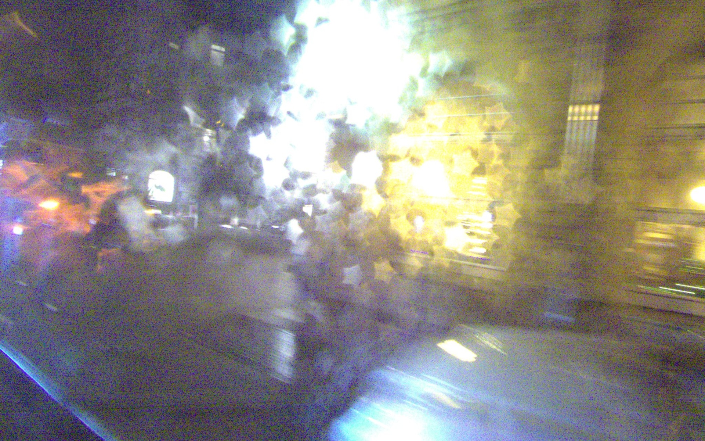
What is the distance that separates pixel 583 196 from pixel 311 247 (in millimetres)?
3481

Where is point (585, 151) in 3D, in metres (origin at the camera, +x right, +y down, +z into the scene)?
(2.74, -0.90, 4.29)

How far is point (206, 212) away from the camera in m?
30.9

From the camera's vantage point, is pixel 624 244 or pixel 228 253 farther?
pixel 228 253

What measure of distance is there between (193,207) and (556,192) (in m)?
25.2

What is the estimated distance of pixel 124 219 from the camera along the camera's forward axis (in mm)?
10135

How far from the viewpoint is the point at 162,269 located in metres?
7.17

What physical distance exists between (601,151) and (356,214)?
3.44 m

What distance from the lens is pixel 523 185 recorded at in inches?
187

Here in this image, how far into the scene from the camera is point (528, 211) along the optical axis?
470cm

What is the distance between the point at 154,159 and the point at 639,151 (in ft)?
100

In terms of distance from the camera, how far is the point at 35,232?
627cm

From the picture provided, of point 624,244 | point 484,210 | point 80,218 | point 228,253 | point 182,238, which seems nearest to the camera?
point 624,244

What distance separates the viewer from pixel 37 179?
9.18 meters

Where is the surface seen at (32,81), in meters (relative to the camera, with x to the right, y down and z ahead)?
(-12.16, -5.42, 13.70)

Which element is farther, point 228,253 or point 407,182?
point 228,253

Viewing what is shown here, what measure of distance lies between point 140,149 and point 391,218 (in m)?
28.7

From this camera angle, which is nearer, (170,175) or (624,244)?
(624,244)

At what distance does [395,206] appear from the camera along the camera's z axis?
6088mm

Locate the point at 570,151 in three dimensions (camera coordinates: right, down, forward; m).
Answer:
(2.65, -0.93, 4.44)

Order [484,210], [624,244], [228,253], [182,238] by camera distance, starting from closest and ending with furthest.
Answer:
[624,244], [484,210], [228,253], [182,238]

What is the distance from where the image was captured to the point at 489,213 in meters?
5.23

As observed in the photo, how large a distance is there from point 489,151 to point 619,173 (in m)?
1.63
